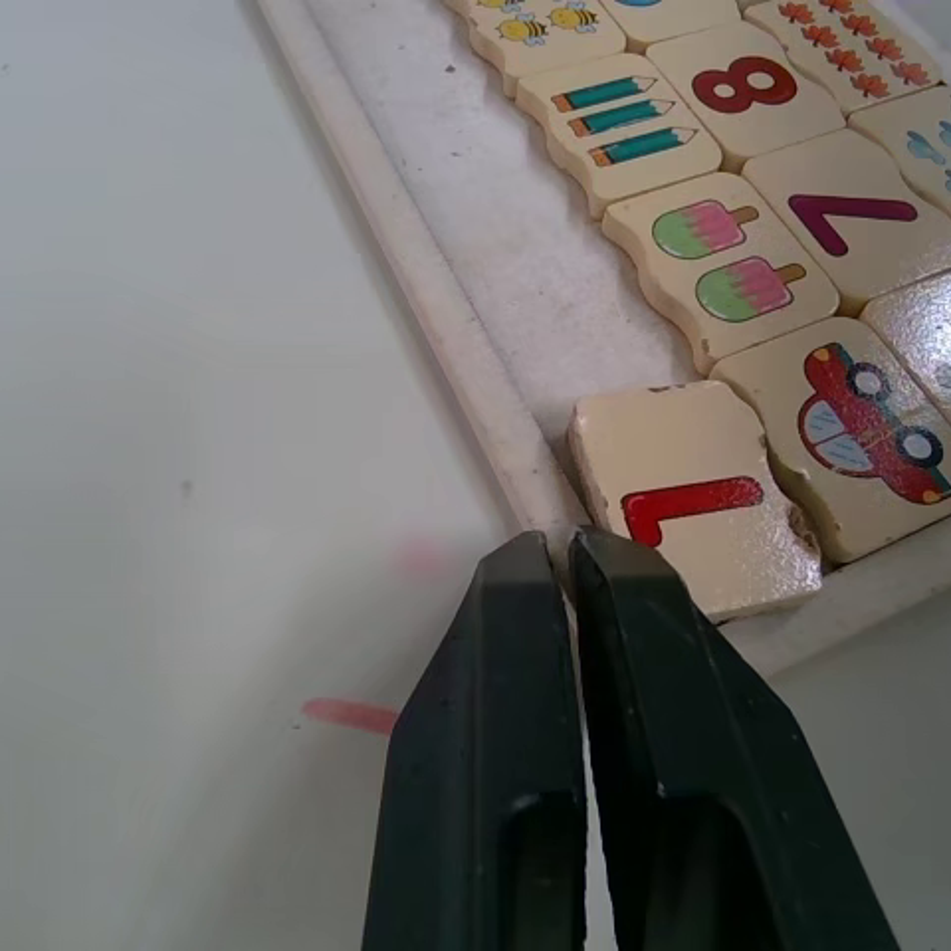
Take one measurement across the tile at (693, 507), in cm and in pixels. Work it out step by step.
Real size: about 3.5 cm
Edges: (639, 390), (743, 613)
Size in the image = sqrt((743 - 639)^2 + (613 - 390)^2) = 246 px
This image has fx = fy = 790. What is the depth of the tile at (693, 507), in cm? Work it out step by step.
Depth = focal length * real size / size in the image = 790 * 3.5 / 246 = 11.2 cm
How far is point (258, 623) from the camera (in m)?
0.106
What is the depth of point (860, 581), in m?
0.108
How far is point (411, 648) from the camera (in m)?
0.105
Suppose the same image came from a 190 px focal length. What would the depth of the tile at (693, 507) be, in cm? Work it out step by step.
Depth = focal length * real size / size in the image = 190 * 3.5 / 246 = 2.7 cm
